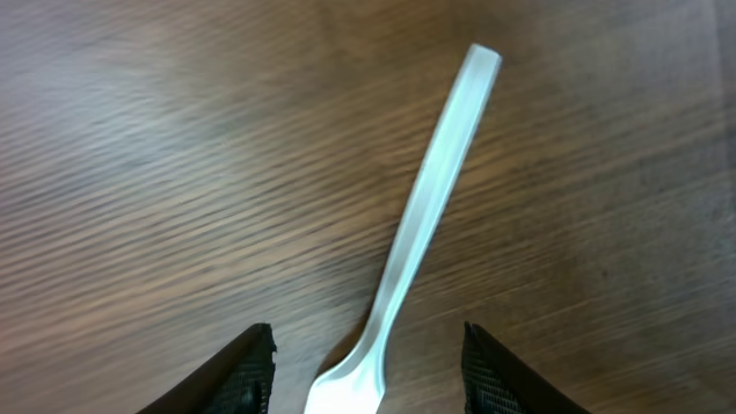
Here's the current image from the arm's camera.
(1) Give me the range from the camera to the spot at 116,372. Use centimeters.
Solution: 13.8cm.
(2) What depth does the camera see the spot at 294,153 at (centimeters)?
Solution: 11.9cm.
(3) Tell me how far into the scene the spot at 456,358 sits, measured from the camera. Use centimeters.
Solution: 14.0cm.
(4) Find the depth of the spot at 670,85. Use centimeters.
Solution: 11.6cm.
